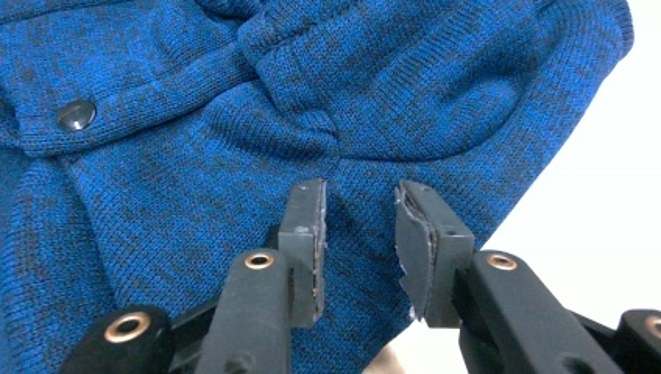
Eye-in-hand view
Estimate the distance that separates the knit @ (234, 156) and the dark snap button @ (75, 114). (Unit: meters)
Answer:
Around 0.048 m
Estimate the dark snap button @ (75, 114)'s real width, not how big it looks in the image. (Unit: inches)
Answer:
Around 0.5 in
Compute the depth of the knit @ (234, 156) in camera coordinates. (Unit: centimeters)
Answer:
Around 10.0 cm
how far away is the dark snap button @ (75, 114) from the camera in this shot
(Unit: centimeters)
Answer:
Around 9.8 cm
